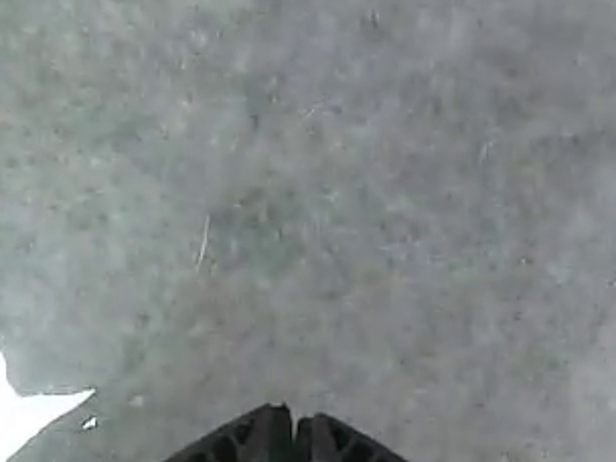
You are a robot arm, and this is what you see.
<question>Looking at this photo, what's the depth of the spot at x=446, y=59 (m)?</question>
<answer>0.225 metres</answer>
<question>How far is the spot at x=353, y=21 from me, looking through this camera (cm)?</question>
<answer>22.3 centimetres</answer>
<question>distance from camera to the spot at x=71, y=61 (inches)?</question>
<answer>8.7 inches</answer>
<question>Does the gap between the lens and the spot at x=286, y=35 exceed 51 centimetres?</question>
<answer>No</answer>
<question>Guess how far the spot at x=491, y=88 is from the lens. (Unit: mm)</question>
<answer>227 millimetres</answer>
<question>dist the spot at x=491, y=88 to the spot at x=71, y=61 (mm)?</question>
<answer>101 millimetres</answer>
